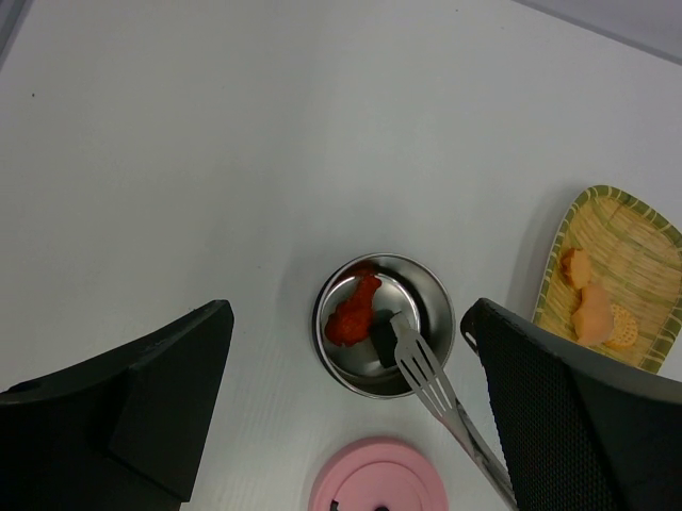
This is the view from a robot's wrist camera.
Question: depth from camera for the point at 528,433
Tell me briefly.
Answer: Roughly 4.0 inches.

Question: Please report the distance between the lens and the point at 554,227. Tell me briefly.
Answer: 18.0 inches, roughly.

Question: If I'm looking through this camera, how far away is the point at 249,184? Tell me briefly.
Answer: The depth is 15.7 inches.

